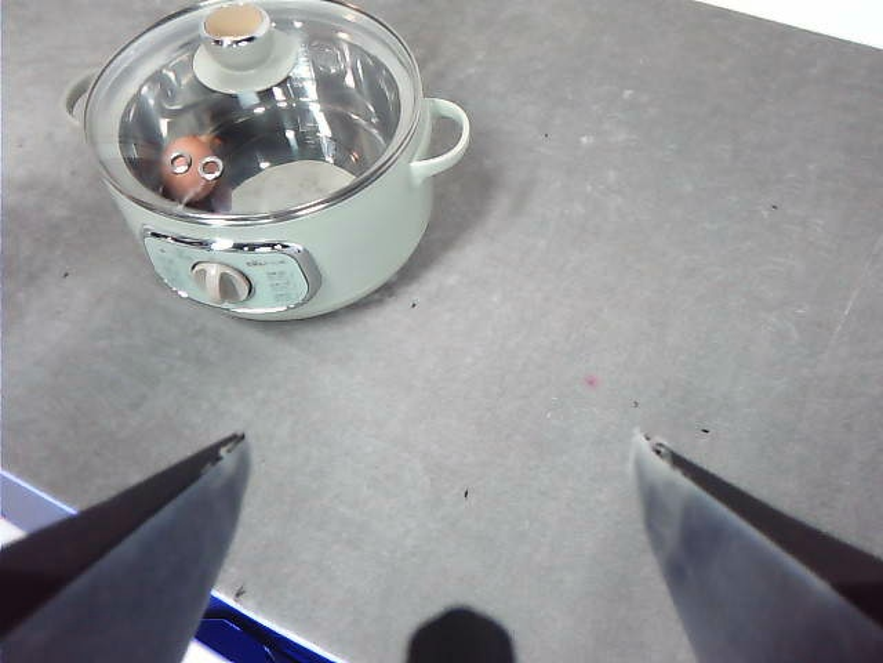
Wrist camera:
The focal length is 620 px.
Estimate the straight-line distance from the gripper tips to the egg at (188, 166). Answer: Roughly 446 millimeters
